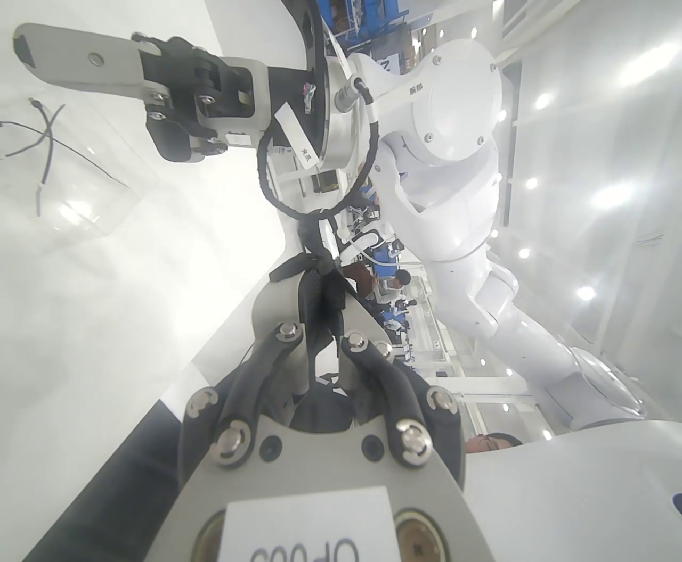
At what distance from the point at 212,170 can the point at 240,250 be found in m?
0.143

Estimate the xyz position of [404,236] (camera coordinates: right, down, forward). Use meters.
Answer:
(0.084, -0.048, 0.261)

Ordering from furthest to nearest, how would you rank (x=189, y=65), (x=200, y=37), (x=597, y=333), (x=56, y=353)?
(x=597, y=333) → (x=200, y=37) → (x=56, y=353) → (x=189, y=65)

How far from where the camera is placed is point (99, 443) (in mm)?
220

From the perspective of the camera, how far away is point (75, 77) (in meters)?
0.112

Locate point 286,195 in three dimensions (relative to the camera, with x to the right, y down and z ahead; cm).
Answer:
(-40.5, -81.8, 230.7)

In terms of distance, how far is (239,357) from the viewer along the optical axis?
1.413 meters

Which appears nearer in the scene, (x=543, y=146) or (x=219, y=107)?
(x=219, y=107)

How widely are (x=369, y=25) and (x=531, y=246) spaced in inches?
191.38

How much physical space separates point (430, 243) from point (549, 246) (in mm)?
5559

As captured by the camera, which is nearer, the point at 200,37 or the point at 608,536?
the point at 608,536

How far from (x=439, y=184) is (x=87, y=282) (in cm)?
34.5

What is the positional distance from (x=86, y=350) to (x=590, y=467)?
0.554 m

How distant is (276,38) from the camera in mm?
2473

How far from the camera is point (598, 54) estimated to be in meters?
3.214

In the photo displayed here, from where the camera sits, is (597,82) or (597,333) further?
(597,333)

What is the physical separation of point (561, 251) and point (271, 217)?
17.696ft

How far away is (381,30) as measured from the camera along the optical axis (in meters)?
4.046

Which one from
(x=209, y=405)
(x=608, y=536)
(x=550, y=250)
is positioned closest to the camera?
(x=209, y=405)

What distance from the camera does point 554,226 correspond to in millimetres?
4083

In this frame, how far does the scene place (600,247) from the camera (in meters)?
3.525

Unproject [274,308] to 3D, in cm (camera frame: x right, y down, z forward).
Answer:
(-2.4, 1.3, 10.9)

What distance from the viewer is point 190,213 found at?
0.351m
